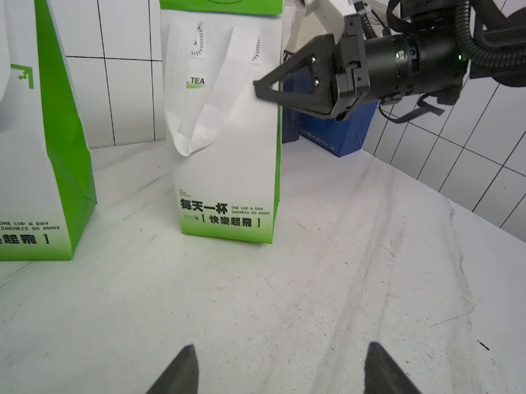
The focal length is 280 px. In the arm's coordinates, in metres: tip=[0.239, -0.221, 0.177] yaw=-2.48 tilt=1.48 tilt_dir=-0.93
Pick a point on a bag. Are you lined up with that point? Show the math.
Bag: pixel (222, 12)
Spot straight below the gripper: below the image
Gap right in the image: about -0.063 m
Gap up in the image: about 0.257 m
Image right, in the arm's axes = (cos(yaw), sin(yaw)) = (cos(-2.48), sin(-2.48)) = (-0.789, -0.614)
Image up, in the arm's axes = (-sin(yaw), cos(yaw)) = (0.614, -0.789)
Move = gap right * image right + gap up * image up = -0.063 * (-0.789, -0.614) + 0.257 * (0.614, -0.789) = (0.208, -0.164) m
Target = tip + move = (0.239, -0.221) + (0.208, -0.164) = (0.447, -0.385) m
Length of the move = sqrt(0.208^2 + (-0.164)^2) = 0.265 m
Lined up (within 0.02 m)? 0.265 >= 0.02, so no
